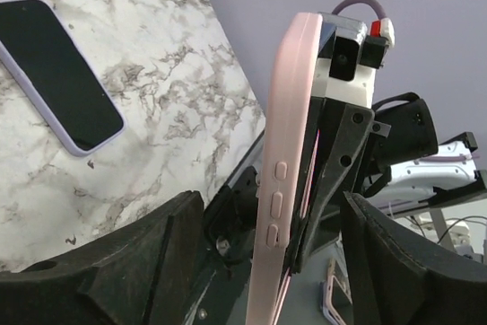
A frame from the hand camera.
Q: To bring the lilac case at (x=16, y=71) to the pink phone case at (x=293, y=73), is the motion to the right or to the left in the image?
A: right
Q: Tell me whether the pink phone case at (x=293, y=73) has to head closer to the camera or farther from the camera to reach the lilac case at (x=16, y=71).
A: farther
